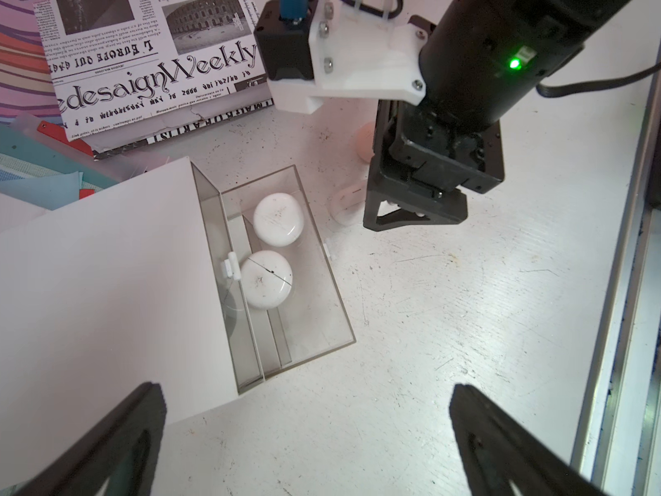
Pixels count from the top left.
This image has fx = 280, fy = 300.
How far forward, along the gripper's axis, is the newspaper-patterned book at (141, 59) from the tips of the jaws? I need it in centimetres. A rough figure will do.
approximately 32 cm

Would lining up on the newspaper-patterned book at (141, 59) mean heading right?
no

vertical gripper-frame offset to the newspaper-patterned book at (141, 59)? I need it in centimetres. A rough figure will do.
12 cm up

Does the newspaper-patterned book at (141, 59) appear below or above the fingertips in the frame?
above

